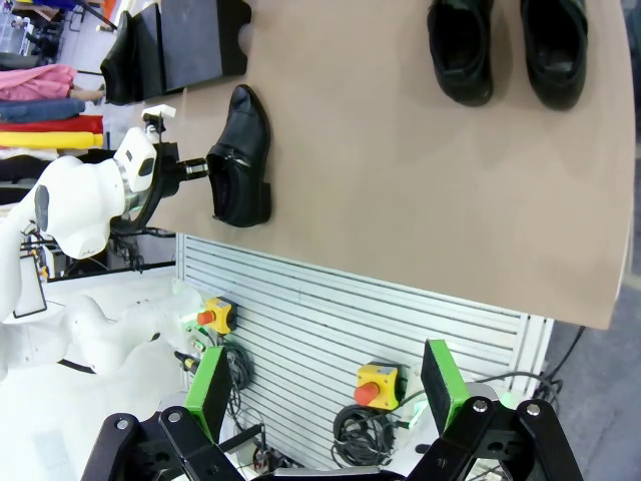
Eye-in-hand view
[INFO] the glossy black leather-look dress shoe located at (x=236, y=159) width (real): 0.10 m
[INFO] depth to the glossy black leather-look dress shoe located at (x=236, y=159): 0.60 m
